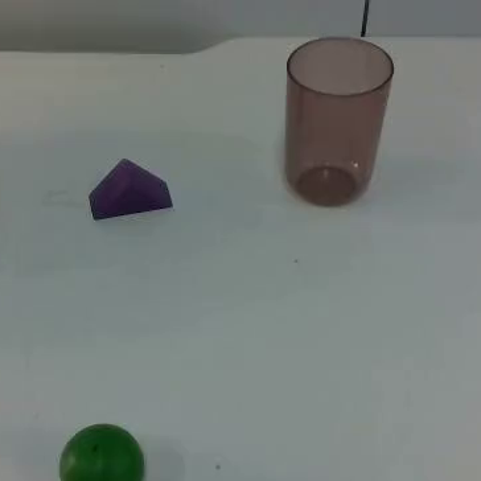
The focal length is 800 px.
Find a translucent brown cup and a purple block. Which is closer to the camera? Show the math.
Translucent brown cup: pixel (337, 118), depth ≈ 51.5 cm
Purple block: pixel (130, 190), depth ≈ 57.1 cm
Comparison: 51.5 < 57.1
Closer to the camera: translucent brown cup
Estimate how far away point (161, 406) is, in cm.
47.5
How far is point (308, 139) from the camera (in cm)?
54.0
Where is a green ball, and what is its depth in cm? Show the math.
Position in the image: (101, 464)
Opposite edges: (60, 466), (144, 466)
Size in the image = 144 - 60 = 84 px
Actual size ≈ 4.4 cm
Distance from the camera = focal length × actual size / size in the image = 800 × 4.4 / 84 = 41.9 cm
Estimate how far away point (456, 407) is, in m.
0.466
